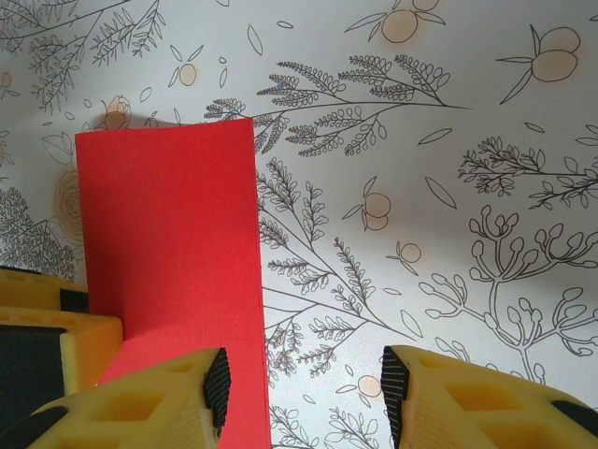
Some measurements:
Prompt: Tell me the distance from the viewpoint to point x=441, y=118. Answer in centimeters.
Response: 11.9 cm

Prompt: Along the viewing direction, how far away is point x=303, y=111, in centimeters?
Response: 13.8 cm

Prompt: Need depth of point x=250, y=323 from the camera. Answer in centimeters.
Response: 15.7 cm

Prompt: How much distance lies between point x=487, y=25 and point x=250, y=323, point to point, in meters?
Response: 0.138 m

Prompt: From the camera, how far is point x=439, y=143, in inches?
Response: 4.7 in

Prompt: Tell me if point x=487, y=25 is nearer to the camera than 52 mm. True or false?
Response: false

